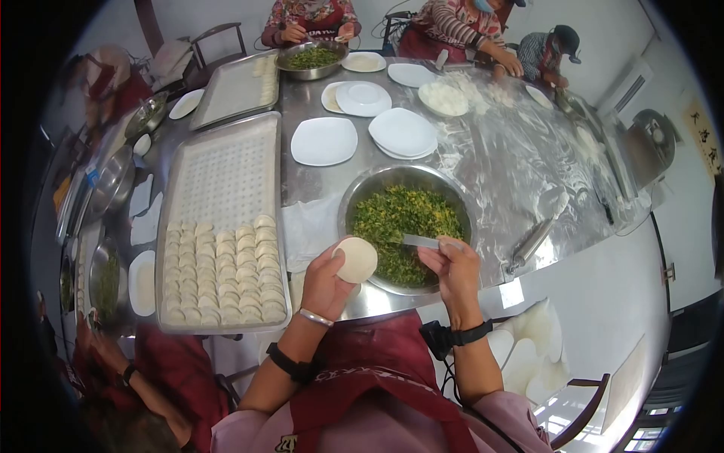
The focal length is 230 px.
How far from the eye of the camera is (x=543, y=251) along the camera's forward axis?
0.56m

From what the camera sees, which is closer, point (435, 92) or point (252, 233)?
point (252, 233)

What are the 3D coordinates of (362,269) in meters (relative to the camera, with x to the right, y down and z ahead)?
(-0.026, 0.071, 0.380)

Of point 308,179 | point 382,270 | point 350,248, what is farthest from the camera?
point 308,179

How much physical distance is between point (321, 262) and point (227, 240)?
0.29m

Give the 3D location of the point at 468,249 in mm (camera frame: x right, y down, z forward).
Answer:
(154, 39, 378)

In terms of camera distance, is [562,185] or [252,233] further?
[562,185]

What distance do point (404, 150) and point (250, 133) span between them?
465 millimetres

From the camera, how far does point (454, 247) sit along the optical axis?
0.37 metres

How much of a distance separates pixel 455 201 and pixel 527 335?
499mm

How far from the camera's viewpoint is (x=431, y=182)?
524mm

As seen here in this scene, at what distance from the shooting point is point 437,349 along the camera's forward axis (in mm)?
333

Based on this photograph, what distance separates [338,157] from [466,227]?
1.156 feet

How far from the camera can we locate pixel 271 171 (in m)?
0.57

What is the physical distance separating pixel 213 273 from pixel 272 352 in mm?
284

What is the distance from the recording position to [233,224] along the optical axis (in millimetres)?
501

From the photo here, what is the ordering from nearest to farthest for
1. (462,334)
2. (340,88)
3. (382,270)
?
1. (462,334)
2. (382,270)
3. (340,88)

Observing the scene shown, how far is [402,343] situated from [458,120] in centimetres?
71.3

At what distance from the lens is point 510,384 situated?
19.48 inches

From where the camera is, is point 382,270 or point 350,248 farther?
point 382,270

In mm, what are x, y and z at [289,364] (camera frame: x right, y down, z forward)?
(-127, 197, 274)

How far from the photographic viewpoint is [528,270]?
1.764 feet

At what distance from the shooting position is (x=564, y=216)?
2.032 feet
